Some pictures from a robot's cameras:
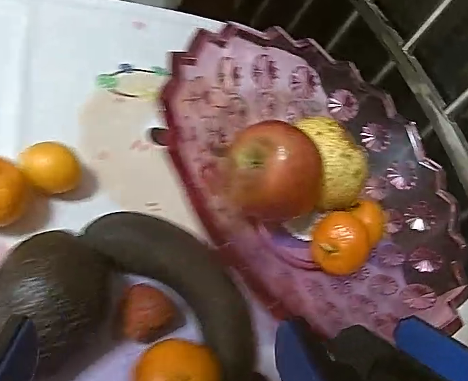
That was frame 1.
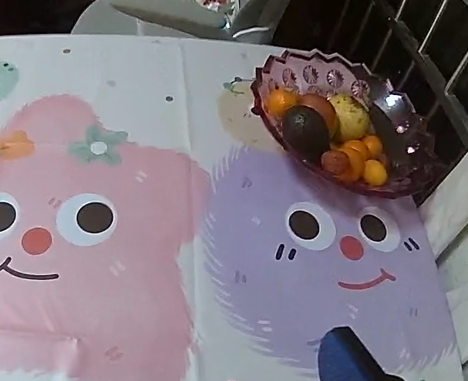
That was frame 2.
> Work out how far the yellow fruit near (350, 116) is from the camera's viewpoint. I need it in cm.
55.9
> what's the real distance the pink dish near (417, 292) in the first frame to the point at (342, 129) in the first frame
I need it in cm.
13.5
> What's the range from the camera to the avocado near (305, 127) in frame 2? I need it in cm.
49.0
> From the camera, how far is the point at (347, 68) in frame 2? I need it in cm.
62.9
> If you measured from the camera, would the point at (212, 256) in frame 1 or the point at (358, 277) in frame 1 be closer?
point at (212, 256) in frame 1
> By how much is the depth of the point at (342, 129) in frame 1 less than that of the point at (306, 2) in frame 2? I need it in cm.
81.8
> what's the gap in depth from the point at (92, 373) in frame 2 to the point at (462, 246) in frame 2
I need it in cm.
16.0
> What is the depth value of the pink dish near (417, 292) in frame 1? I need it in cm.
29.2
